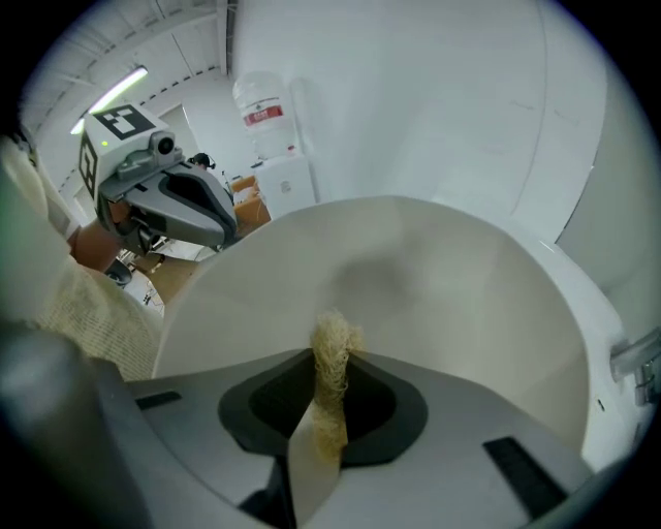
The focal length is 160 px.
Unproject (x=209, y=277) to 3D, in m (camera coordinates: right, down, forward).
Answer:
(-0.109, 0.008, 0.123)

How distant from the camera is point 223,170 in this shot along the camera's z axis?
2197mm

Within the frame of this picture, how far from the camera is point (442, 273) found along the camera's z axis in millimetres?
153

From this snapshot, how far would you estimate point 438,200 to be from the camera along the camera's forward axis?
0.268m

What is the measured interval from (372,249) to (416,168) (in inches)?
12.42

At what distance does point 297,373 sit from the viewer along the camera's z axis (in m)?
0.075

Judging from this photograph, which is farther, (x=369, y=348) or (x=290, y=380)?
(x=369, y=348)

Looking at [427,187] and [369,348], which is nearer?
[369,348]

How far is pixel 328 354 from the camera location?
8.7 centimetres

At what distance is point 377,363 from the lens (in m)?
0.080

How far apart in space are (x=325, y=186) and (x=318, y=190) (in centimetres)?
10.7

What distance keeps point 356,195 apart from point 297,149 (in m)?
0.483

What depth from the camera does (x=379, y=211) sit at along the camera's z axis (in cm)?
16.3

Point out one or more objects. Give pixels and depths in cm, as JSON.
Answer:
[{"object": "sponge", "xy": [333, 346], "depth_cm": 9.0}]

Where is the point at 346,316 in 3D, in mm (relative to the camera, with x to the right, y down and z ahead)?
(20, 53, 168)

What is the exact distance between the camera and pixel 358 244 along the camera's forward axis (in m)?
0.179

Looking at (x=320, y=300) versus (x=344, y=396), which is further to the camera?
(x=320, y=300)

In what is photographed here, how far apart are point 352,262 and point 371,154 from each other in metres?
0.438
